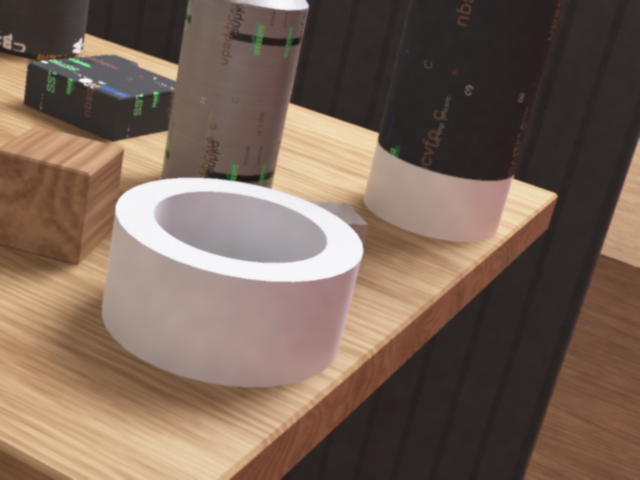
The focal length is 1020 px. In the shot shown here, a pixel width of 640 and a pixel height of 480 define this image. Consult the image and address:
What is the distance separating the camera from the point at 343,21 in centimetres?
108.4

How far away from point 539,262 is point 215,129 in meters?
0.575

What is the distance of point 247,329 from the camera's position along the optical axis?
39.8cm

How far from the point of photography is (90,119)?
65.5cm

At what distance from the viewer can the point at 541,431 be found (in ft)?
7.439

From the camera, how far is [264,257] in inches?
18.95

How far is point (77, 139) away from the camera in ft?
1.636

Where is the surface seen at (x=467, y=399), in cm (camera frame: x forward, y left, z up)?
(113.0, -16.4, -17.8)

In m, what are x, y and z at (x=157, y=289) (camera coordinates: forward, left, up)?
(0.398, 0.064, -0.019)

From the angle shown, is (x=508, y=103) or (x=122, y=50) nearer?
(x=508, y=103)

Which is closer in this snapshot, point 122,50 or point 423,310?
point 423,310

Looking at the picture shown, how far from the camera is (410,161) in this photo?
601mm

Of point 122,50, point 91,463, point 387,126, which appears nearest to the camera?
point 91,463

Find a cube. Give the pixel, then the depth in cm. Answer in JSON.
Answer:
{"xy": [58, 193], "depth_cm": 46.5}

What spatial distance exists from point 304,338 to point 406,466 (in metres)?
0.816

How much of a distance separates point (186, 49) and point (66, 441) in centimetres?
27.3

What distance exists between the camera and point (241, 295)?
39.1 cm

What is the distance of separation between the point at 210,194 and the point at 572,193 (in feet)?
2.066
